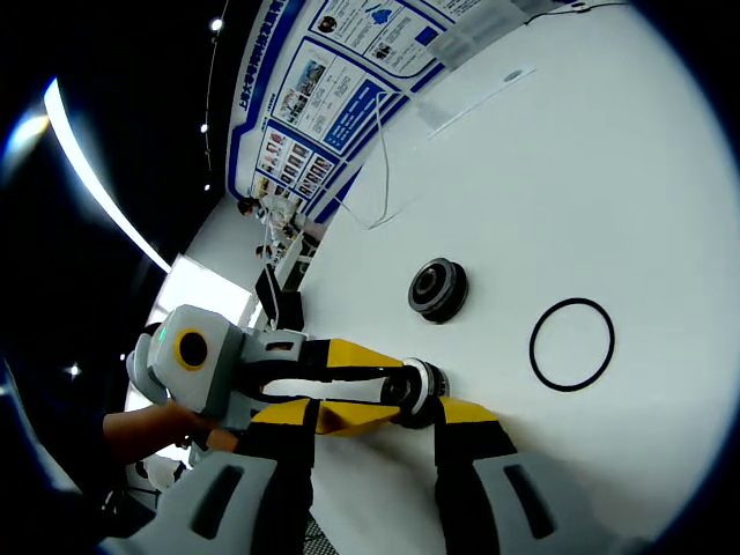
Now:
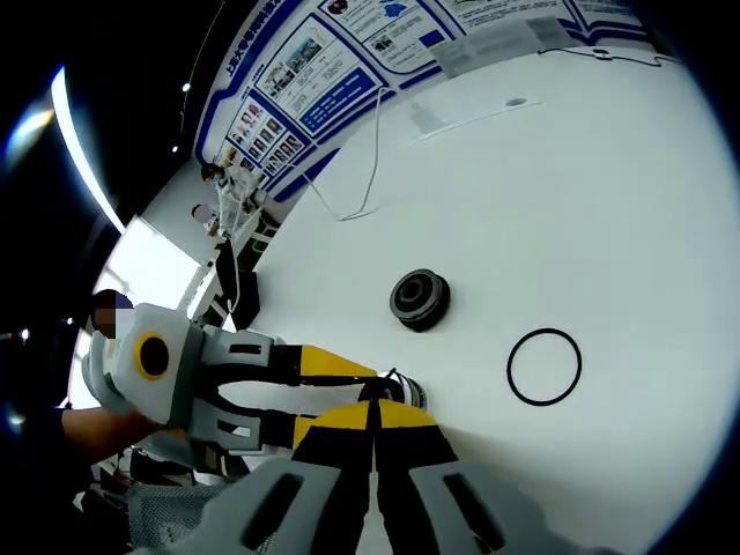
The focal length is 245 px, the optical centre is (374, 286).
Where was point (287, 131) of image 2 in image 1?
[314, 153]
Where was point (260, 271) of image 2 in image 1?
[303, 289]
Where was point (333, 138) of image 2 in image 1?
[361, 152]
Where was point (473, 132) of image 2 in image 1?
[478, 116]
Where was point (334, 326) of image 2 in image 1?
[366, 330]
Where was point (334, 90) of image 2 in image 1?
[350, 106]
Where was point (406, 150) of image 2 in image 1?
[421, 149]
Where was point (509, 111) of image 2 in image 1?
[507, 87]
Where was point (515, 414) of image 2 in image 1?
[540, 403]
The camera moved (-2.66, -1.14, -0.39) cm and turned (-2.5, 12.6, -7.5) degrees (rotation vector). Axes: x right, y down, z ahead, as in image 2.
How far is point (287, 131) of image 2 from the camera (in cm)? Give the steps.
Match in image 1: (314, 153)
Lens distortion: too large to triangulate
Depth ≈ 230.5 cm
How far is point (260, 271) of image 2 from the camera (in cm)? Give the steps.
Match in image 1: (303, 289)
Lens distortion: too large to triangulate
Depth ≈ 57.6 cm
